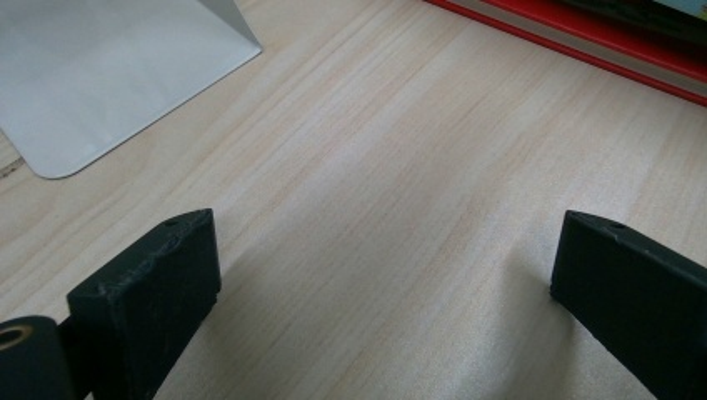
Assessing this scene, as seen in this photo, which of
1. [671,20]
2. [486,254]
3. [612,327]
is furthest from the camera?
[671,20]

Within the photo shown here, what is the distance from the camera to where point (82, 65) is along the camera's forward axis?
0.442 feet

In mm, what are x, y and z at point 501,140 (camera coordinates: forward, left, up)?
(120, -49, 20)

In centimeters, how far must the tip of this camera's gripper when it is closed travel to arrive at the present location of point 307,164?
3.1

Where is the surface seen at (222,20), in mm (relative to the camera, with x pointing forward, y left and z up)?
(146, 53, 73)

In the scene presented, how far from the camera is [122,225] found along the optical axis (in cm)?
10.6

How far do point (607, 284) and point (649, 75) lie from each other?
3.88 inches

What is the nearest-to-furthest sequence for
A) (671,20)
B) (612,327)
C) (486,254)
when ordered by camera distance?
1. (612,327)
2. (486,254)
3. (671,20)

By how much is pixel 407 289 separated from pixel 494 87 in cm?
8.2

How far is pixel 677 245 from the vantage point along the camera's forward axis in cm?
10.3

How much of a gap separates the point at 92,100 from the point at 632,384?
0.183m

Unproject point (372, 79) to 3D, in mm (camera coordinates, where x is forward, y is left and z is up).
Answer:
(133, -7, 45)

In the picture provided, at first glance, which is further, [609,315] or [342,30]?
[342,30]

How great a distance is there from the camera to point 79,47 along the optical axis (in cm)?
13.9

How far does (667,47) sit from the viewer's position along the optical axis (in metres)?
0.126

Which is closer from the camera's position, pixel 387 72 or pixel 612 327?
pixel 612 327

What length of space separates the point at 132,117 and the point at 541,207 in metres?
0.137

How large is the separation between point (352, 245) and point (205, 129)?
2.56 inches

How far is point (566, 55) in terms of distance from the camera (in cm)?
13.8

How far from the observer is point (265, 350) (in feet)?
0.297

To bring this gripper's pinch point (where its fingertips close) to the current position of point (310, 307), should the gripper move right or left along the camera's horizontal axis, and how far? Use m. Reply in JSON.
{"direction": "left", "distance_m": 0.021}

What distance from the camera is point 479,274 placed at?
0.326 ft

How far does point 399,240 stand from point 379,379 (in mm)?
37

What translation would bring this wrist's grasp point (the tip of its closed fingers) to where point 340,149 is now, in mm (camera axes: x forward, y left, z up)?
(5, 14, 24)

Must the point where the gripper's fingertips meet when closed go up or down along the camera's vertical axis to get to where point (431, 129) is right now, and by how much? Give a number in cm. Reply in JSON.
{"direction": "up", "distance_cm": 3.2}

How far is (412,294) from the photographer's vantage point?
97 mm

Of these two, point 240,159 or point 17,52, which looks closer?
point 240,159
